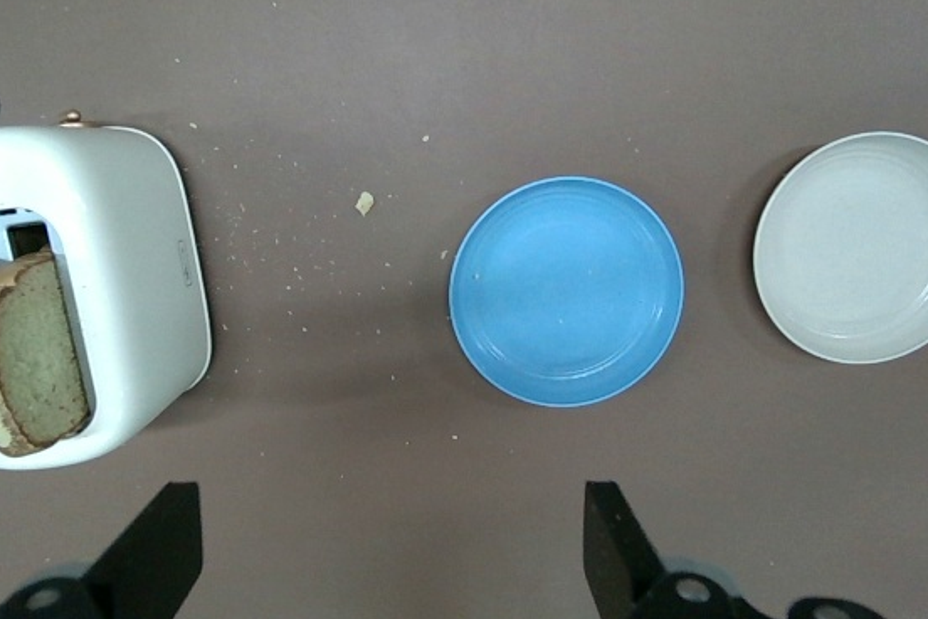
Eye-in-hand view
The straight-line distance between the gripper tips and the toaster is 333 mm.
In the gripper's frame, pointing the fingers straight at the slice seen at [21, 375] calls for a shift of 222 mm left and 26 mm down.
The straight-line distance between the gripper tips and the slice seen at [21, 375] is 297 mm.
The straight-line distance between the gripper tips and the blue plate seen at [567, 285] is 421 mm.
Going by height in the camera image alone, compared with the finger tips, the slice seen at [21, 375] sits higher.
